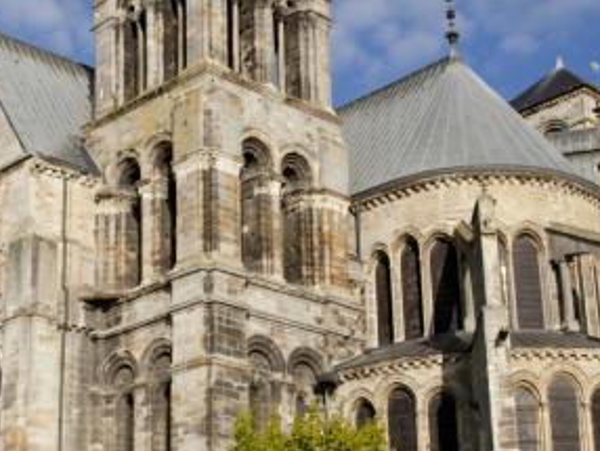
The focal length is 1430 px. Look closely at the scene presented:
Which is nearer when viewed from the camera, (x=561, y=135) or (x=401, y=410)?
(x=401, y=410)

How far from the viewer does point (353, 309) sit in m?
41.4

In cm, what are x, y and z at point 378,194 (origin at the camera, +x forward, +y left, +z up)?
(4261, -231, 92)

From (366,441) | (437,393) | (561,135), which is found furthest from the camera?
(561,135)

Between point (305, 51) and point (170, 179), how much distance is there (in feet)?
21.3

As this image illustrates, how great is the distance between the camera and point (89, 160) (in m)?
43.1

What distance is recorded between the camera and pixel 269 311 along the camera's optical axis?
128ft

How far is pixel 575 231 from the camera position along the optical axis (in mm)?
39887

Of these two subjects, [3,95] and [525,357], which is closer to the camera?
[525,357]

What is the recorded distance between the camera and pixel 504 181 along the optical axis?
41.0 m

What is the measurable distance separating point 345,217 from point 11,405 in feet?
37.5

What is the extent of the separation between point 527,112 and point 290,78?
1594 cm

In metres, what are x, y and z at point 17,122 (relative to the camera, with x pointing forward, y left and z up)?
(42.51, 8.45, 3.09)

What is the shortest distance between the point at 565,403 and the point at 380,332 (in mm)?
6933

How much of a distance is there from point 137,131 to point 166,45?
2.95 metres

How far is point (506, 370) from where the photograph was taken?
114 ft

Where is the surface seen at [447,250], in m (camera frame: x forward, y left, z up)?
(40.92, -4.16, -0.72)

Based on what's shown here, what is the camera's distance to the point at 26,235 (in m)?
40.1

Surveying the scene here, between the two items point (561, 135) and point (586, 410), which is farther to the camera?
point (561, 135)

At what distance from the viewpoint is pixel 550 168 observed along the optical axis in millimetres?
41473

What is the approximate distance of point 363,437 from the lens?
31.2 m

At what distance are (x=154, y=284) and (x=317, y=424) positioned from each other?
9.02 m

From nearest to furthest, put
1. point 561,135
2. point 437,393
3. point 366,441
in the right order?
1. point 366,441
2. point 437,393
3. point 561,135
